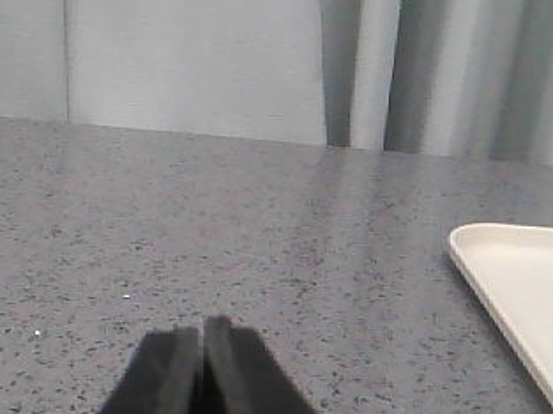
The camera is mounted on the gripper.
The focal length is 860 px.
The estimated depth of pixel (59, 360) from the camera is 317 mm.
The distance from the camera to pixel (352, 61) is 642 mm.
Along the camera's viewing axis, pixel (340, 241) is 463 mm out.
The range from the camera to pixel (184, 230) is 453 mm.
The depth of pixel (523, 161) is 695 mm.
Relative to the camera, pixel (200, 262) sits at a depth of 416 mm.
